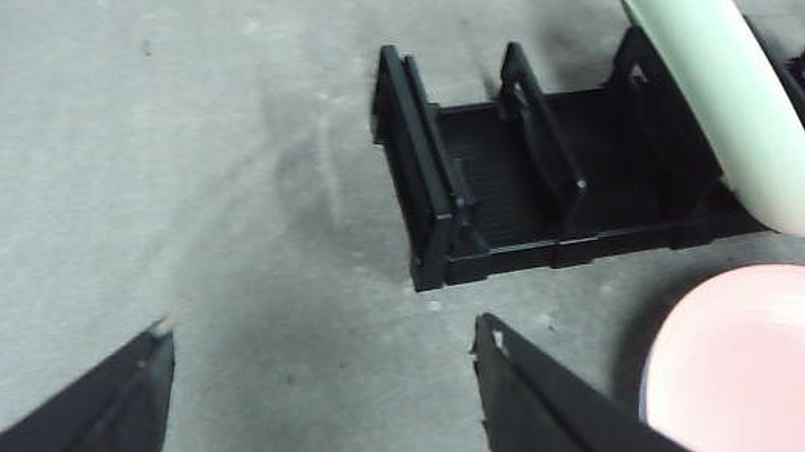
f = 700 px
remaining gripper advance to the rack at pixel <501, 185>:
30 cm
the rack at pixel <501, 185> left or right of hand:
Right
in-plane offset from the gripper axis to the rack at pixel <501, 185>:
Right by 11 cm and down by 9 cm
